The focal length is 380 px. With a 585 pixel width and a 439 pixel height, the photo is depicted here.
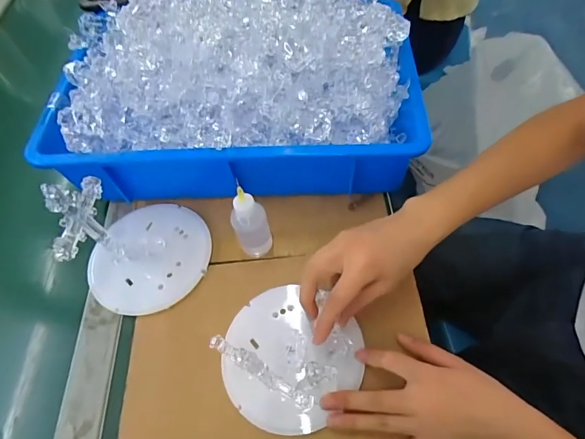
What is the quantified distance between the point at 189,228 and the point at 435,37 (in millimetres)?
761

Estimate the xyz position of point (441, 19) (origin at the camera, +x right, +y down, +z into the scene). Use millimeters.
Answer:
(349, -468, 865)

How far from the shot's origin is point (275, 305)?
377 mm

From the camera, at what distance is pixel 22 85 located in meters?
0.824

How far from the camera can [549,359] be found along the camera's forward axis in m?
0.416

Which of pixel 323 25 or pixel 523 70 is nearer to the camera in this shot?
pixel 323 25

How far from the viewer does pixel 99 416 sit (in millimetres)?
351

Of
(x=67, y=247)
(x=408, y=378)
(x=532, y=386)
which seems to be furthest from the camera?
(x=532, y=386)

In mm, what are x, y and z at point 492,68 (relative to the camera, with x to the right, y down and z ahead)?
(675, -509, 1236)

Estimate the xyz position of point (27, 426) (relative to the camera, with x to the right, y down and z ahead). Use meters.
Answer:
(-0.496, 0.388, 0.738)

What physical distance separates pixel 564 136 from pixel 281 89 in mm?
280

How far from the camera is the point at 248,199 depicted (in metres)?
0.349

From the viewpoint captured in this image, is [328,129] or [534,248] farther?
[534,248]

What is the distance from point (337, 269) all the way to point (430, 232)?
0.317ft

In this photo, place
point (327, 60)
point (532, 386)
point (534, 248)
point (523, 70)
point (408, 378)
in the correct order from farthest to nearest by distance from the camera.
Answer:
point (523, 70), point (534, 248), point (532, 386), point (327, 60), point (408, 378)

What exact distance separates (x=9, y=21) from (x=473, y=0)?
1335 millimetres

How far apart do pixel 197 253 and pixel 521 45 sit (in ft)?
4.492

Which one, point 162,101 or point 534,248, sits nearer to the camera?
point 162,101

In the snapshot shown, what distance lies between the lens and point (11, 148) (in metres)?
0.834

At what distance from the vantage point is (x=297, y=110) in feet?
1.233

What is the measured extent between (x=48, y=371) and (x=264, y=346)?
0.659 meters

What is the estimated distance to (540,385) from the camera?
41.9 cm

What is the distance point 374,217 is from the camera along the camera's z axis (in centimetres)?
43.8
